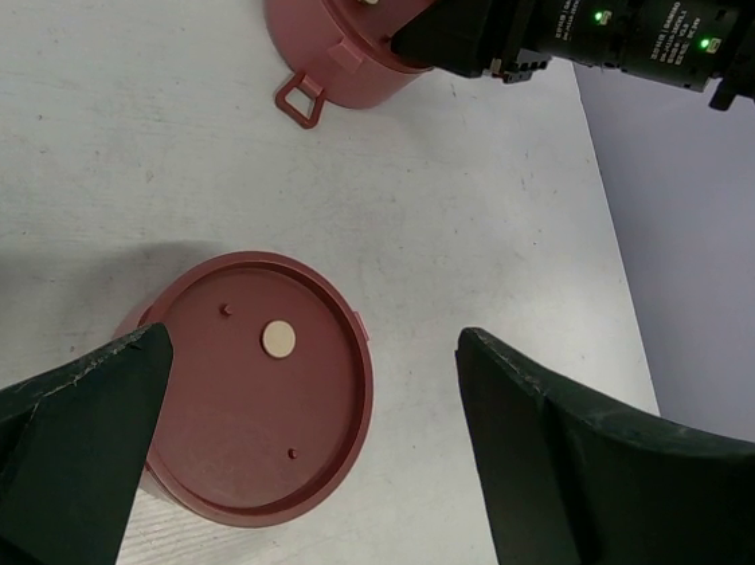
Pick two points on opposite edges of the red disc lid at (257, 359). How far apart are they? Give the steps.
Physical size ≈ 14.1 cm
Opposite edges: (256, 252), (261, 525)
Apparent size = √((261 - 256)² + (525 - 252)²) = 273 px
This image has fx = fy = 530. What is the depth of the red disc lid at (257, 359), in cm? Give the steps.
Depth = focal length × physical size / apparent size = 530 × 14.1 / 273 = 27.4 cm
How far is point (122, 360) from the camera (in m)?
0.121
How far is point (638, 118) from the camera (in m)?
0.702
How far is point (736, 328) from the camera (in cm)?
63.4
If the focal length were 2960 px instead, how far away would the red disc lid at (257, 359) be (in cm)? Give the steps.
Depth = focal length × physical size / apparent size = 2960 × 14.1 / 273 = 152.9 cm
